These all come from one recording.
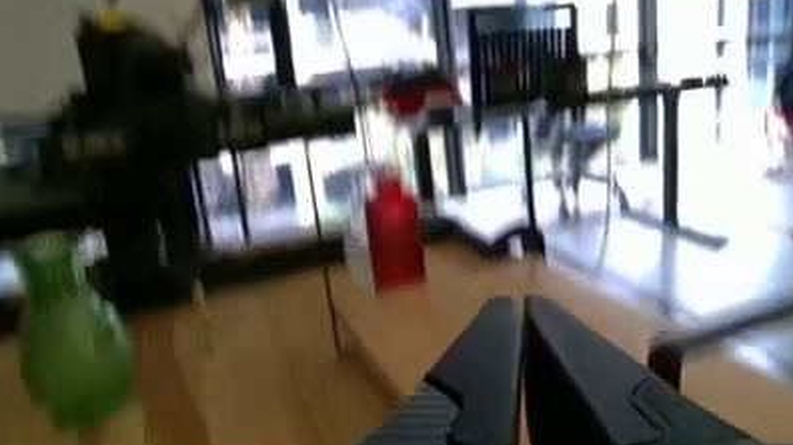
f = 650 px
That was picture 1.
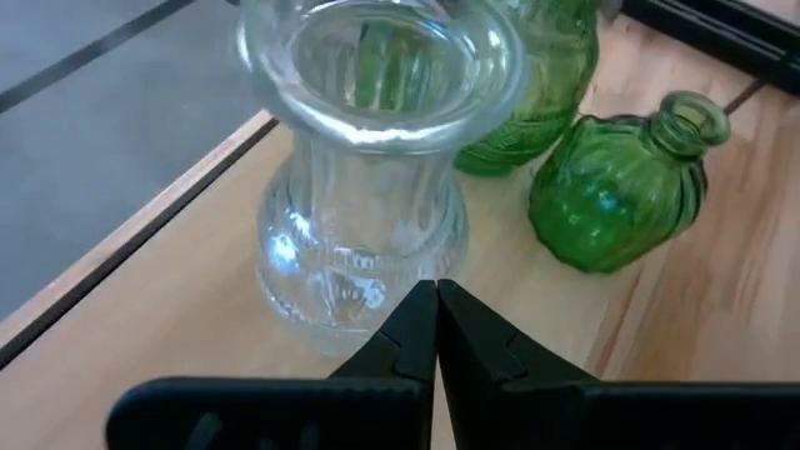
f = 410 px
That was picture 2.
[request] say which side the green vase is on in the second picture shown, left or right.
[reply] Right.
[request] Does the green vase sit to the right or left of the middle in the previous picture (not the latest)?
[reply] Left.
